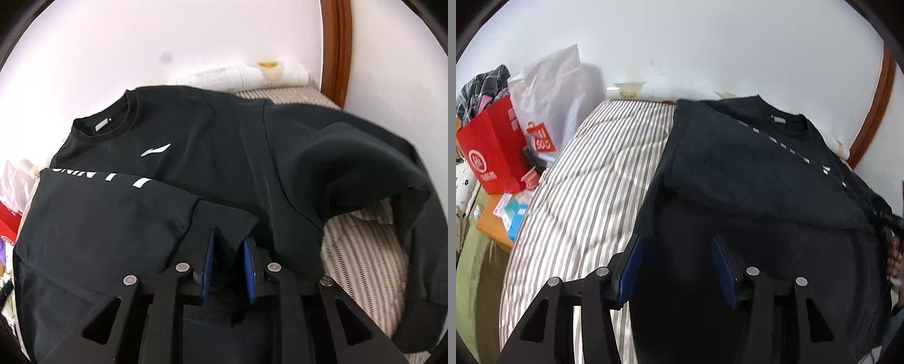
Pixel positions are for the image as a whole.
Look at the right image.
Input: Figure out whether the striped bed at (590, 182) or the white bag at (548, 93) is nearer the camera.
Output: The striped bed
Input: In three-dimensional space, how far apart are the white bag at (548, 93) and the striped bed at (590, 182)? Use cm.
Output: 27.6 centimetres
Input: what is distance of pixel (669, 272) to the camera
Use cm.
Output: 12.8 centimetres
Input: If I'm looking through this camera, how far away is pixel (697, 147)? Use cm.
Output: 21.5 centimetres
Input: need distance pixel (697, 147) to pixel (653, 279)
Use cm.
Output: 16.4 centimetres
